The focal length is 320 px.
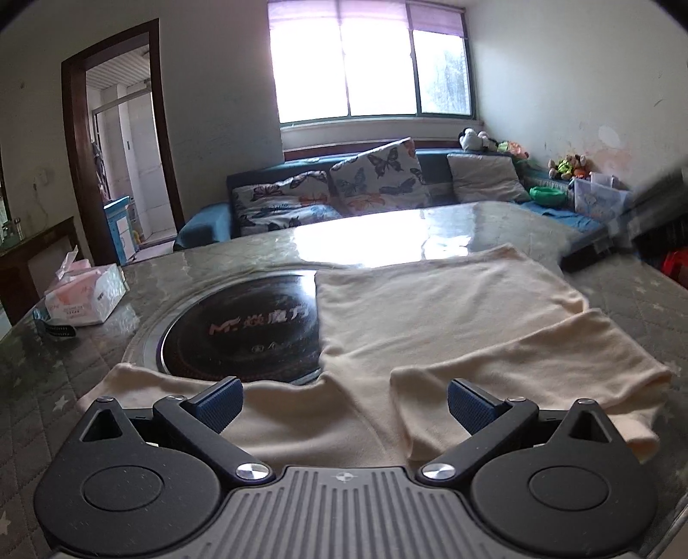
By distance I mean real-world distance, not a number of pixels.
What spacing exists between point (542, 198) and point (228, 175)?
6.975 feet

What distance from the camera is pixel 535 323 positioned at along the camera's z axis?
0.854ft

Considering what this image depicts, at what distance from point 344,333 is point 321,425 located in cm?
11.1

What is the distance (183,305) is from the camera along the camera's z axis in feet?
1.260

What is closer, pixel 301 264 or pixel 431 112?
pixel 301 264

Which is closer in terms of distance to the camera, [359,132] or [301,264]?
[301,264]

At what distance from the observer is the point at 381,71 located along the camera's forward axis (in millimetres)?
2393

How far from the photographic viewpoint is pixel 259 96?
173.2 cm

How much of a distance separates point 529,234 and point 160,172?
14.292 ft

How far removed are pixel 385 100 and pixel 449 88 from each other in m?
0.725

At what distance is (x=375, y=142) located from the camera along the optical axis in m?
2.331

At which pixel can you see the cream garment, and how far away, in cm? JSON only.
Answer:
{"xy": [430, 318], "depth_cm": 29.1}

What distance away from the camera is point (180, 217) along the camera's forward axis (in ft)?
6.419

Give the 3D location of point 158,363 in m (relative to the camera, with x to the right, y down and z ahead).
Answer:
(-0.191, 0.061, 0.279)

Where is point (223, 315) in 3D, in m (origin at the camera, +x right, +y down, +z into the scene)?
(-0.143, 0.015, 0.353)

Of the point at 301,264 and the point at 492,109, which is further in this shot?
the point at 492,109

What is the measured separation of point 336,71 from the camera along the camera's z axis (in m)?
2.328

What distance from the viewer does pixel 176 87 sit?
152.7 centimetres
